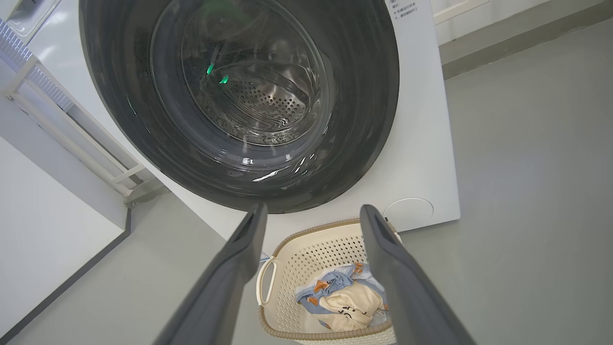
Of pixel (x=232, y=170) and pixel (x=214, y=211), the camera is closer to pixel (x=232, y=170).
The estimated distance from pixel (x=214, y=211) to pixel (x=317, y=34) is 44 centimeters.
Pixel (x=179, y=143) sits 44 centimeters from the camera.
